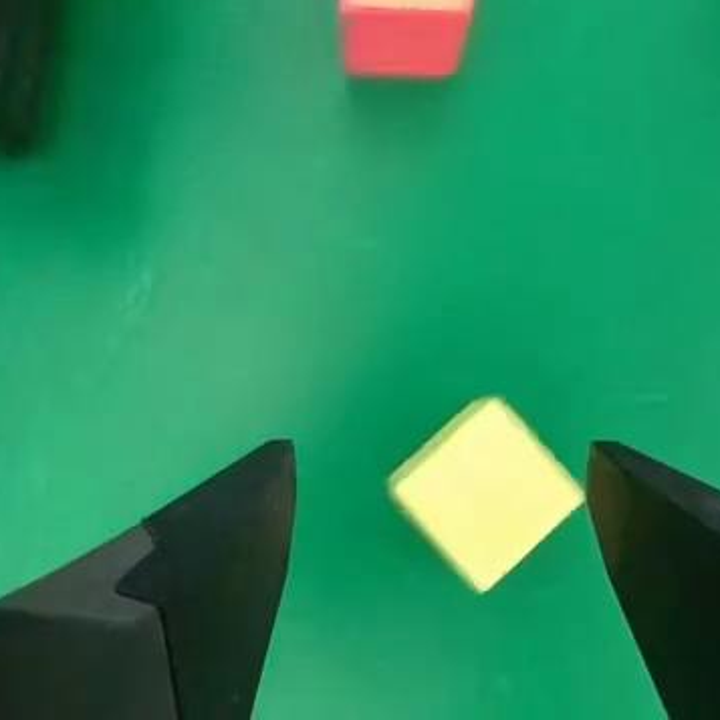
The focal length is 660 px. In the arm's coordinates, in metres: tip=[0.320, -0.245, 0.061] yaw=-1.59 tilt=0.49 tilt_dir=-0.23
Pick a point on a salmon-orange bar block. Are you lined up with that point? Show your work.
Salmon-orange bar block: at (402, 27)
Where the gripper would land: (394, 467)
Gap right in the image ≈ -0.002 m
Gap up in the image ≈ 0.105 m
Image right, in the arm's axes = (cos(yaw), sin(yaw)) = (cos(-1.59), sin(-1.59)) = (-0.019, -1.000)
Image up, in the arm's axes = (-sin(yaw), cos(yaw)) = (1.000, -0.019)
Move = gap right × image right + gap up × image up = -0.002 × (-0.019, -1.000) + 0.105 × (1.000, -0.019) = (0.105, 0.000) m
Goal = tip + move = (0.320, -0.245) + (0.105, 0.000) = (0.425, -0.245) m
Distance to move = √(0.105² + 0.000²) = 0.105 m
Lined up (within 0.02 m)? 0.105 ≥ 0.02, so no
